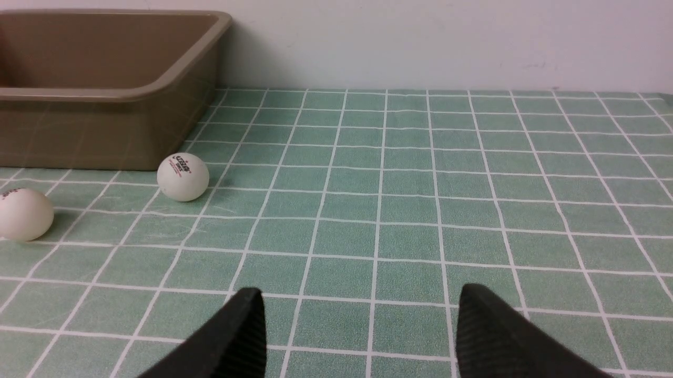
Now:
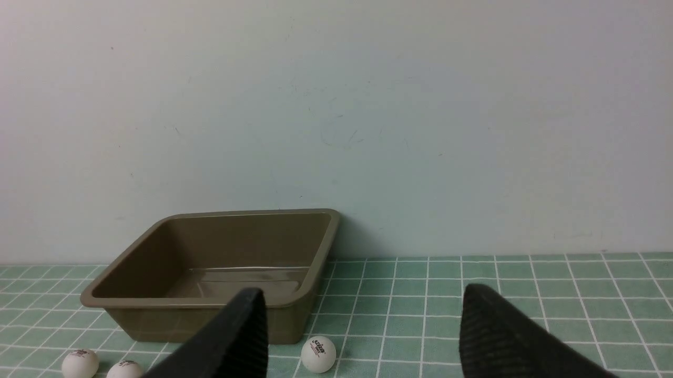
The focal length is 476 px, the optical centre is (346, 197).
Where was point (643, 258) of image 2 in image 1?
[599, 96]
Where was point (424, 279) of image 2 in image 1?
[338, 110]
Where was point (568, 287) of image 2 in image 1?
[512, 121]
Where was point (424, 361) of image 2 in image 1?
[327, 191]
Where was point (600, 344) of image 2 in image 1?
[549, 176]
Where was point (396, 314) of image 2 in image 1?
[299, 144]
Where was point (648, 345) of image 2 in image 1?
[604, 178]
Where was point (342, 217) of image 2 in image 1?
[235, 23]
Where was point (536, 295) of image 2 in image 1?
[473, 128]
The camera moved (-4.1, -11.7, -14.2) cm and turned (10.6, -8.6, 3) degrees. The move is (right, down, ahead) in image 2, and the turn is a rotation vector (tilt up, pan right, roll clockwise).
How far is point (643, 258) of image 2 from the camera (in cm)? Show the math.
Match in image 1: (599, 96)
Lens distortion: small
Corrected for the turn = (599, 96) rotated by (-10.6, 8.6, -3) degrees = (687, 164)
Shift in y = 164 - 258 = -94 px
Pixels from centre = 164 - 197 = -33 px
Depth = (focal length · move down - pixels from centre · move ahead) / shift = (476 · (-11.7) - (-33) · (-14.2)) / (-94) = (-5569.2 - 468.6) / (-94) = -6037.8 / (-94) = 64.2 cm
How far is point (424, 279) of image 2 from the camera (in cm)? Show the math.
Match in image 1: (338, 110)
Lens distortion: small
Corrected for the turn = (338, 110) rotated by (-10.6, 8.6, -3) degrees = (407, 197)
Shift in y = 197 - 279 = -82 px
Pixels from centre = 197 - 197 = 0 px
Depth = (focal length · move down - pixels from centre · move ahead) / shift = (476 · (-11.7) - 0 · (-14.2)) / (-82) = (-5569.2 - 0) / (-82) = -5569.2 / (-82) = 67.9 cm
